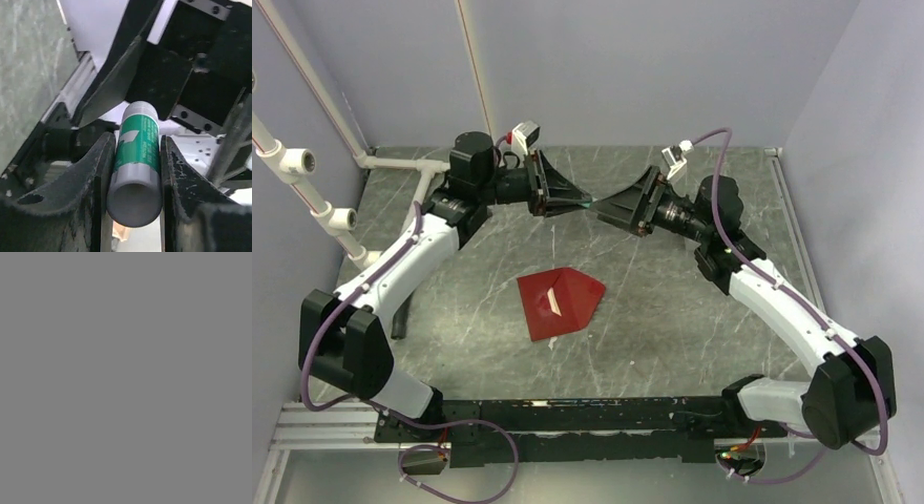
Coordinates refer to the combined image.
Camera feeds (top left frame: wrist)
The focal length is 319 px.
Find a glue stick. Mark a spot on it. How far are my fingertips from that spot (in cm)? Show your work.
Where the fingertips would meet: pixel (140, 140), depth ≈ 14.9 cm
Glue stick: pixel (135, 149), depth ≈ 12.2 cm
Forward = object depth − fingertip depth = 12.2 − 14.9 = -2.7 cm
Right of the fingertips ≈ -0.1 cm
Down from the fingertips ≈ 0.0 cm
Straight-line distance = √(forward² + right² + down²) = √((-2.7)² + (-0.1)² + 0.0²) = 2.7 cm
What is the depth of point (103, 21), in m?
0.764
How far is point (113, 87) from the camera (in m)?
0.204
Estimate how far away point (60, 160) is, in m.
0.617
